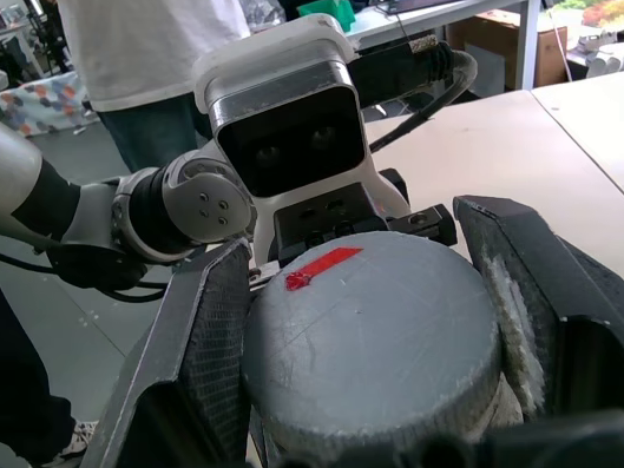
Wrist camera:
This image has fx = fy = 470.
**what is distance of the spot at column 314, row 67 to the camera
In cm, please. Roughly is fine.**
13

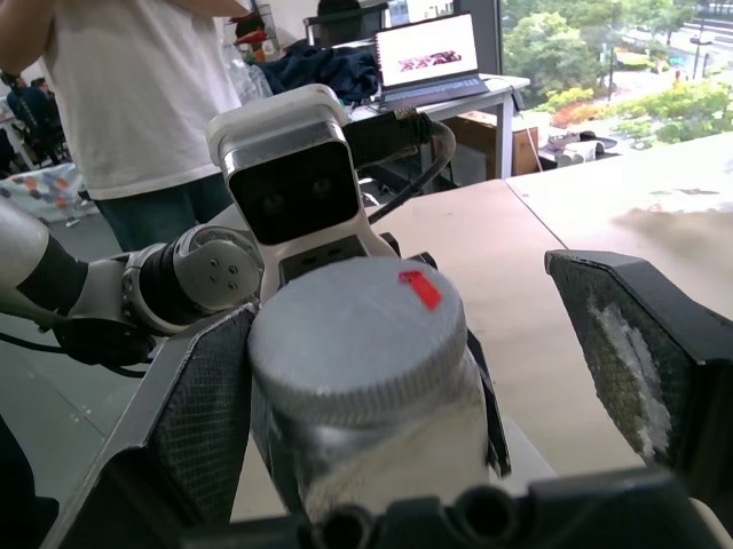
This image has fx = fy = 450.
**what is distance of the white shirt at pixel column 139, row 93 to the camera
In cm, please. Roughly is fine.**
92

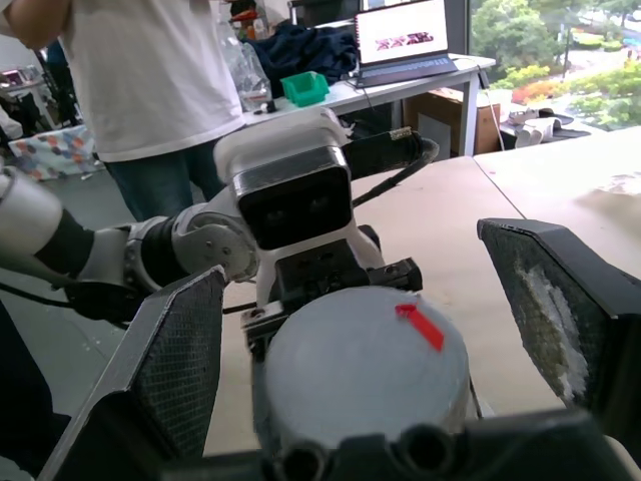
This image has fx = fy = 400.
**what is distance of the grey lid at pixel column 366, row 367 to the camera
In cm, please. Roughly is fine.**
8

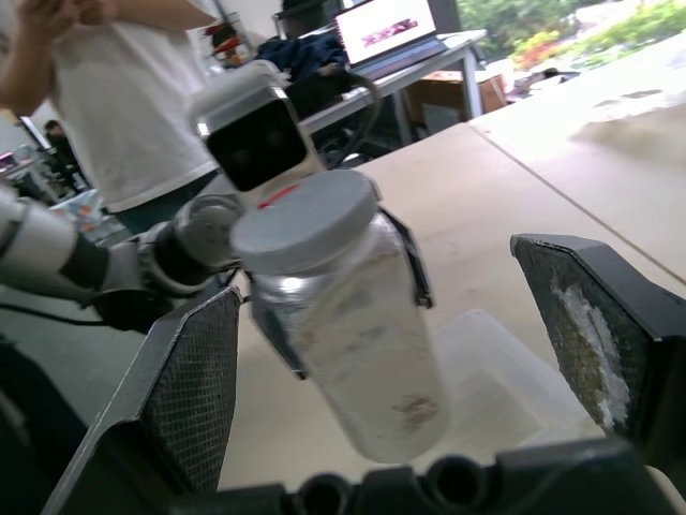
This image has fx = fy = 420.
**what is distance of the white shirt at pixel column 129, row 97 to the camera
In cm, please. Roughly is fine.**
96

